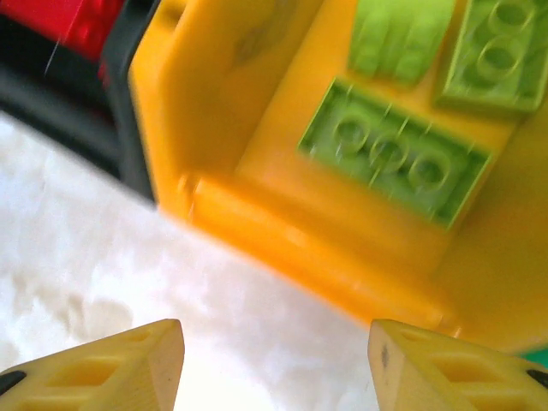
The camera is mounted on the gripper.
Prompt: Is the target, the lime green lego at [387, 149], left or right of where the fingers are? Reply in plain English.
Response: Going by the photo, right.

Prompt: In the picture from the camera on the wrist, what's the up/down difference between the orange container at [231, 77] and the gripper's direction line? (in centimetres) No need to be exact. Reply in plain English.
Response: Jog 6 cm up.

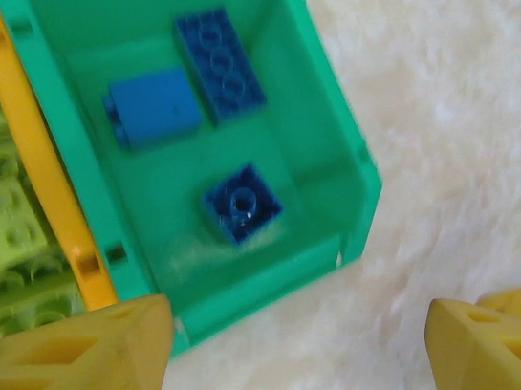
Prompt: Is the target, the blue lego at [242, 205], left or right of where the fingers are? Reply in plain English.
Response: Going by the photo, left.

Prompt: In the picture from the camera on the wrist, what's the up/down difference between the blue block at [225, 75] and the gripper's direction line? (in centimetres) No need to be exact. Reply in plain English.
Response: Jog 3 cm up.

